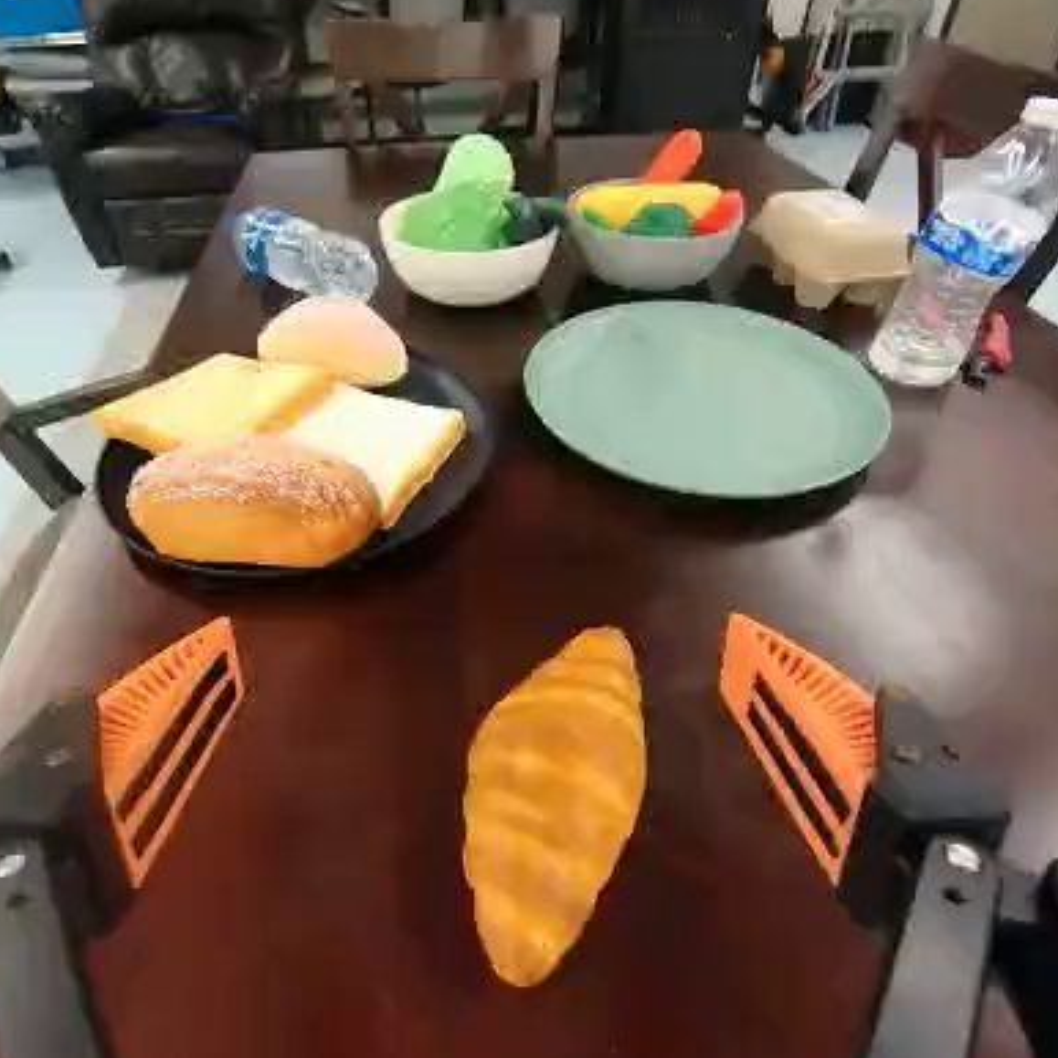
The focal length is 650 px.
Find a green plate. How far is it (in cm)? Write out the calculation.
Pixel: (689, 398)
Opposite edges: (526, 363), (886, 435)
Size in the image = √((886 − 526)² + (435 − 363)²) = 367 px
True size ≈ 25.2 cm
Distance from the camera = focal length × true size / size in the image = 650 × 25.2 / 367 = 44.6 cm
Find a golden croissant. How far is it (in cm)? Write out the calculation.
Pixel: (555, 757)
Opposite edges: (555, 656), (555, 966)
Size in the image = 966 − 656 = 310 px
True size ≈ 11.0 cm
Distance from the camera = focal length × true size / size in the image = 650 × 11.0 / 310 = 23.1 cm
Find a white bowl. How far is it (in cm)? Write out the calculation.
Pixel: (464, 278)
Opposite edges: (382, 241), (541, 275)
Size in the image = √((541 − 382)² + (275 − 241)²) = 163 px
True size ≈ 14.2 cm
Distance from the camera = focal length × true size / size in the image = 650 × 14.2 / 163 = 56.6 cm
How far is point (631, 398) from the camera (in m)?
0.484
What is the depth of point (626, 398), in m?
0.484
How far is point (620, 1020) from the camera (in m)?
0.216
